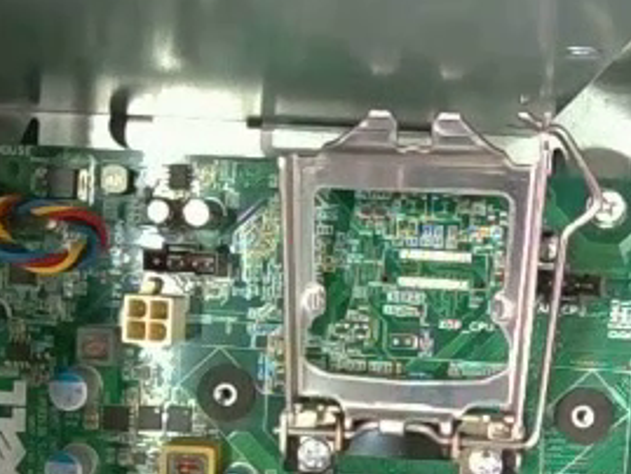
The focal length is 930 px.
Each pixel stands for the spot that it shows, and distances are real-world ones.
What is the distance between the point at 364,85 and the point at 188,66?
0.029 meters

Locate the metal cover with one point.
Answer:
(414,393)

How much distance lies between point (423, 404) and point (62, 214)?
79mm

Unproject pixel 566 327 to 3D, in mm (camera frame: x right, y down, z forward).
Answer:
(52, 19, 190)

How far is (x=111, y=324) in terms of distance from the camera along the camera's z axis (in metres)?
0.199

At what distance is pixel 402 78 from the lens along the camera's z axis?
0.495 ft

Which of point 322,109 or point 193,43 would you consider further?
point 322,109

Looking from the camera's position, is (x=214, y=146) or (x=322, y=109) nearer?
(x=322, y=109)

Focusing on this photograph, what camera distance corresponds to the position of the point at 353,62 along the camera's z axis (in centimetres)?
14.2

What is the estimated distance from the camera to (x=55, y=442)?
7.84 inches

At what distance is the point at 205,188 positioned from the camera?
0.198 meters

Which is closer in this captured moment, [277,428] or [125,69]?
[125,69]

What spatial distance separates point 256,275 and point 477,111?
0.057 meters

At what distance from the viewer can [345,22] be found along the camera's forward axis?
4.72 inches

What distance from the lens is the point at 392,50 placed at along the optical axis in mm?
132

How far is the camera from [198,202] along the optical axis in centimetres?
19.1

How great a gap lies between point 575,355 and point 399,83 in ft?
0.242

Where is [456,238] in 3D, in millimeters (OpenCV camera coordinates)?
(29, 0, 193)
